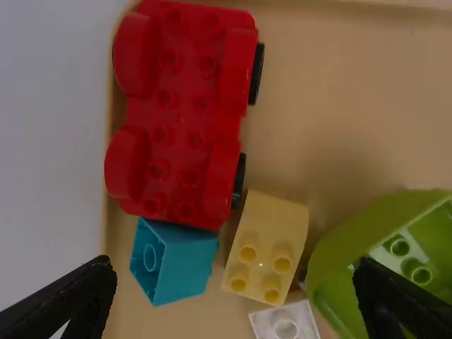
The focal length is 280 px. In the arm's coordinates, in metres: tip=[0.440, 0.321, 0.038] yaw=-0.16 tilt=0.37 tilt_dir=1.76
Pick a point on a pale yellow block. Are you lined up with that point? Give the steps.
Pale yellow block: at (272, 231)
Spot straight below the gripper: (243, 236)
Gap right in the picture ~ 0.014 m
Gap up in the picture ~ 0.003 m
Picture right, in the arm's axes = (cos(yaw), sin(yaw)) = (cos(-0.16), sin(-0.16)) = (0.987, -0.159)
Picture up, in the arm's axes = (-sin(yaw), cos(yaw)) = (0.159, 0.987)
Move = gap right * picture right + gap up * picture up = 0.014 * (0.987, -0.159) + 0.003 * (0.159, 0.987) = (0.014, 0.001) m
Goal = tip + move = (0.440, 0.321) + (0.014, 0.001) = (0.454, 0.322) m
Length of the move = sqrt(0.014**2 + 0.001**2) = 0.014 m
Lined up (within 0.02 m)? 0.014 < 0.02, so yes
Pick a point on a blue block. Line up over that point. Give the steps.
Blue block: at (173, 256)
Spot straight below the gripper: (243, 236)
Gap right in the picture ~ -0.030 m
Gap up in the picture ~ -0.006 m
Picture right, in the arm's axes = (cos(yaw), sin(yaw)) = (cos(-0.16), sin(-0.16)) = (0.987, -0.159)
Picture up, in the arm's axes = (-sin(yaw), cos(yaw)) = (0.159, 0.987)
Move = gap right * picture right + gap up * picture up = -0.030 * (0.987, -0.159) + (-0.006) * (0.159, 0.987) = (-0.031, -0.001) m
Goal = tip + move = (0.440, 0.321) + (-0.031, -0.001) = (0.409, 0.320) m
Length of the move = sqrt((-0.031)**2 + (-0.001)**2) = 0.031 m
Lined up before moving (within 0.02 m)? 0.031 >= 0.02, so no
